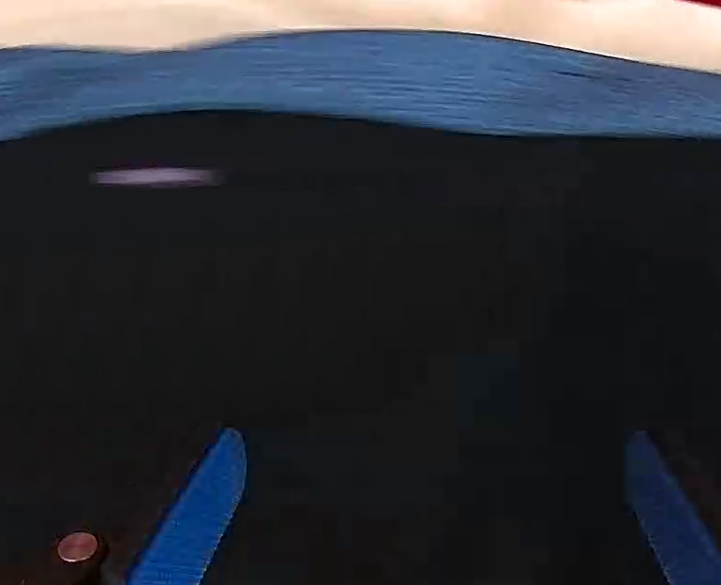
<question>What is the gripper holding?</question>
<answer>The gripper doesn't appear to be holding anything, as its fingers are open.</answer>
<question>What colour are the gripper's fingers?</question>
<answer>The gripper's fingers are blue.</answer>
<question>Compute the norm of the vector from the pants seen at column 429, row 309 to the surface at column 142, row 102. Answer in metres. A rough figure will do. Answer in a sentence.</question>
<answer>Going straight from the pants seen at column 429, row 309 to the surface at column 142, row 102 covers 0.12 m.</answer>
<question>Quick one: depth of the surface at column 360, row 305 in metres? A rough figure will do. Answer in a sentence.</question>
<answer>From the lens, the surface at column 360, row 305 is about 0.17 m away.</answer>
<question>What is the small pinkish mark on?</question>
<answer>the black fabric</answer>
